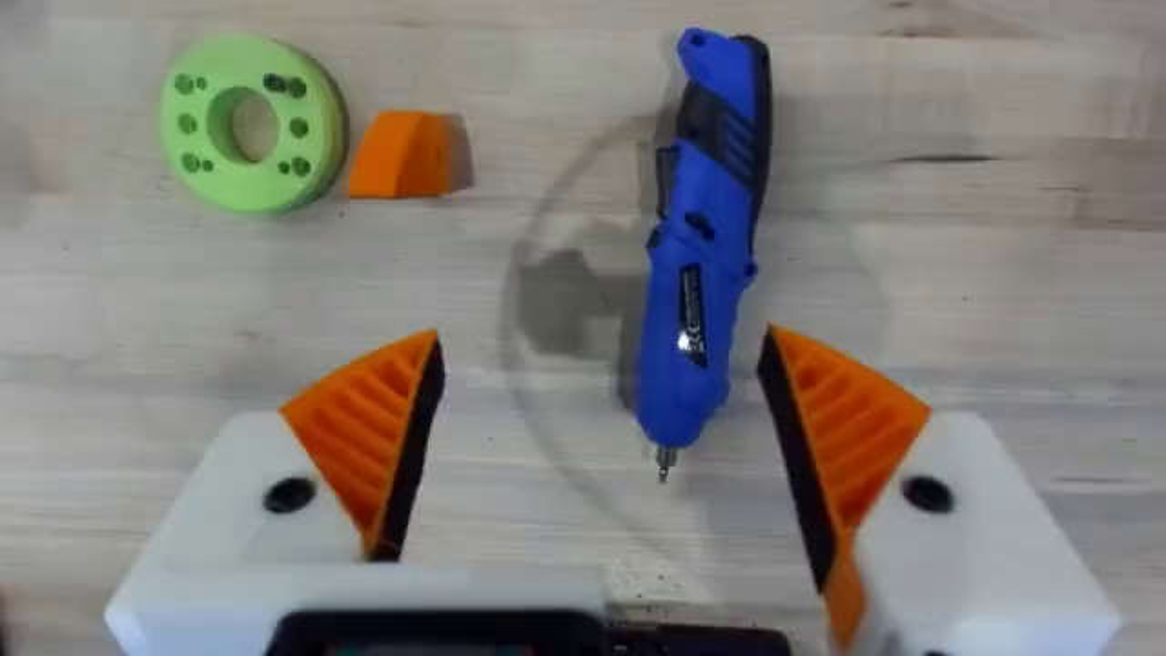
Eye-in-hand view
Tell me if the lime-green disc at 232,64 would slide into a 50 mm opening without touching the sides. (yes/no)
no
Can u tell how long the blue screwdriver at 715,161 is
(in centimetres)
19.7 cm
